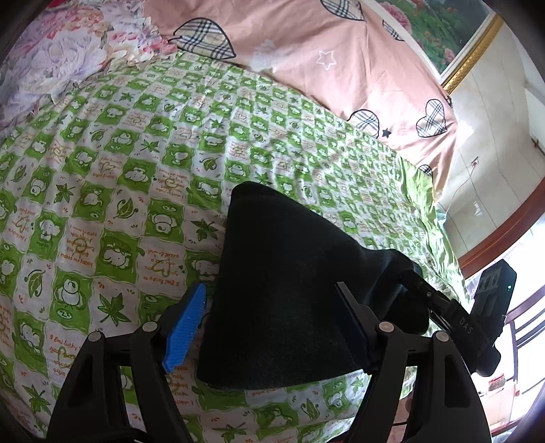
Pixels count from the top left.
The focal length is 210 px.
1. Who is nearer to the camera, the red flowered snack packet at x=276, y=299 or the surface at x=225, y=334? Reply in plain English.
I can't spot any red flowered snack packet.
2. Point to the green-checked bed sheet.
x=119, y=170
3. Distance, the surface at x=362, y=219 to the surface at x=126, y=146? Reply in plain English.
That's roughly 41.1 centimeters.
